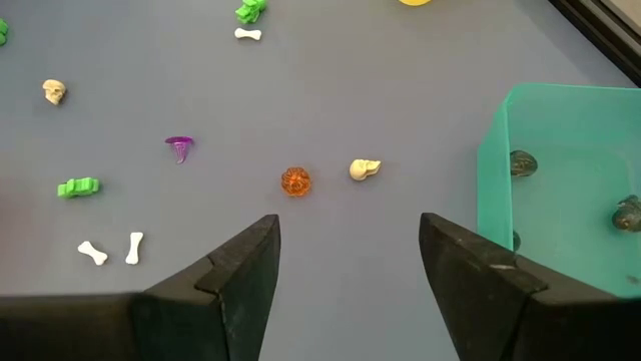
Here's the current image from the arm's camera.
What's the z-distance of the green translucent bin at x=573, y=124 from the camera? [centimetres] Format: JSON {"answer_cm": 23.3}
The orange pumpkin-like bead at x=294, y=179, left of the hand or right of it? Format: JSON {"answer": "left"}
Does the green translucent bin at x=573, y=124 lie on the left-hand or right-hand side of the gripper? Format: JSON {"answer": "right"}
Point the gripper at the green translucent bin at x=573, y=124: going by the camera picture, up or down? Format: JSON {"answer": "up"}
